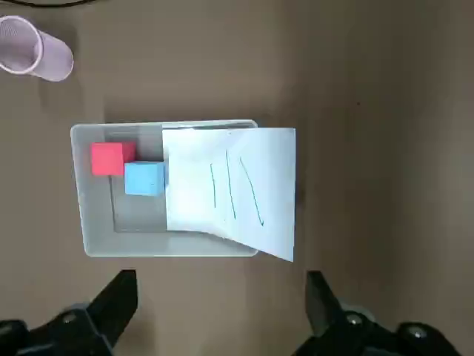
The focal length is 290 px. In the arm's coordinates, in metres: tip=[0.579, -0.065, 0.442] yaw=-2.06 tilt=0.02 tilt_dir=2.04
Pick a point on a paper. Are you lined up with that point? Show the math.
Paper: pixel (231, 178)
Where the gripper would land: (239, 180)
Gap right in the picture ≈ -0.017 m
Gap up in the picture ≈ -0.001 m
Picture right, in the arm's axes = (cos(yaw), sin(yaw)) = (cos(-2.06), sin(-2.06)) = (-0.470, -0.883)
Picture up, in the arm's axes = (-sin(yaw), cos(yaw)) = (0.883, -0.470)
Move = gap right · picture right + gap up · picture up = -0.017 · (-0.470, -0.883) + (-0.001) · (0.883, -0.470) = (0.007, 0.015) m
New position = tip + move = (0.579, -0.065) + (0.007, 0.015) = (0.586, -0.050) m
Length of the move = √(0.007² + 0.015²) = 0.017 m
Lined up (within 0.02 m)? 0.017 < 0.02, so yes
